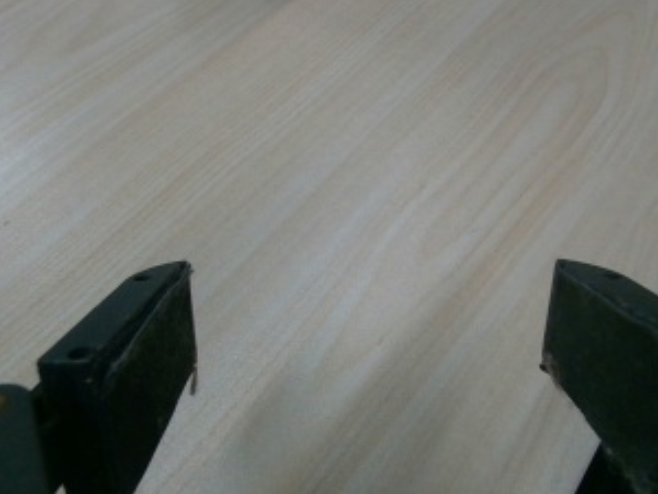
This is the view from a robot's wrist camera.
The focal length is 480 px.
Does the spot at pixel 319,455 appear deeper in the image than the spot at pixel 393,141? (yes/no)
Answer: no
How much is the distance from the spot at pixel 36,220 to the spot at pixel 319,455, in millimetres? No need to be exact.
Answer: around 123 mm
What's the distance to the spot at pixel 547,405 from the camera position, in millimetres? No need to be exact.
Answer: around 126 mm
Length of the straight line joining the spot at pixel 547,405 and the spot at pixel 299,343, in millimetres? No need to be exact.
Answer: around 69 mm
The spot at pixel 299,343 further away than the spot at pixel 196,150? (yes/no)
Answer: no
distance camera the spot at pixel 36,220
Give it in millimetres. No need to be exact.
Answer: around 162 mm
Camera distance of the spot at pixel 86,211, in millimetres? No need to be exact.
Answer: around 163 mm
